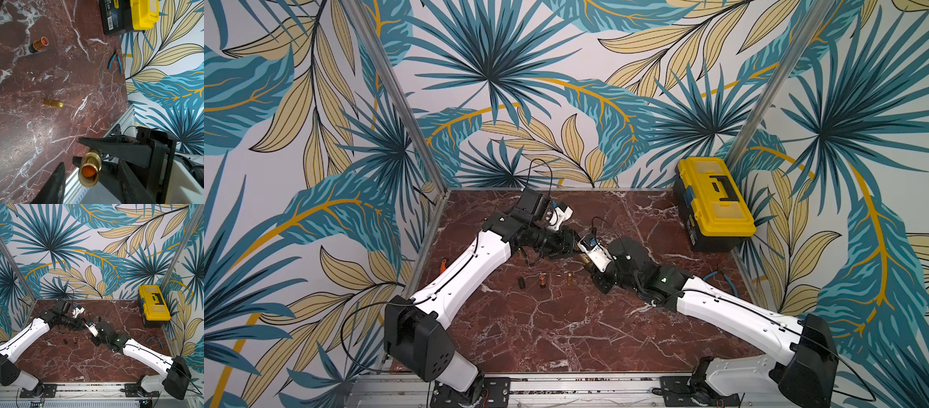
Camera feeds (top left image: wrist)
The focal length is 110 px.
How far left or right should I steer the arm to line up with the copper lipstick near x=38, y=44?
11.4 cm to the left
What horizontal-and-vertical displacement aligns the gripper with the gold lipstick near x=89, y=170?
0.2 cm to the left, 0.6 cm down
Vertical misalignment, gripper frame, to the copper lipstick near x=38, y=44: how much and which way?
8.0 cm up
